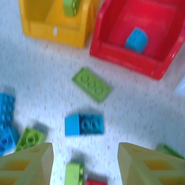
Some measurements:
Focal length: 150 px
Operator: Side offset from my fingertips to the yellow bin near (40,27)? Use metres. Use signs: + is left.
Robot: 0.078
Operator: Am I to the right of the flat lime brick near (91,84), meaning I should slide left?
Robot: No.
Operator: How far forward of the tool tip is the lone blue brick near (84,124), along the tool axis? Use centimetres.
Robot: 11.4
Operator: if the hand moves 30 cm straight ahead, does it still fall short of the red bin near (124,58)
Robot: No.
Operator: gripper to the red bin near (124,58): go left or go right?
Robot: right
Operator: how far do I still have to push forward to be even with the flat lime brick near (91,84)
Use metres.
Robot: 0.171
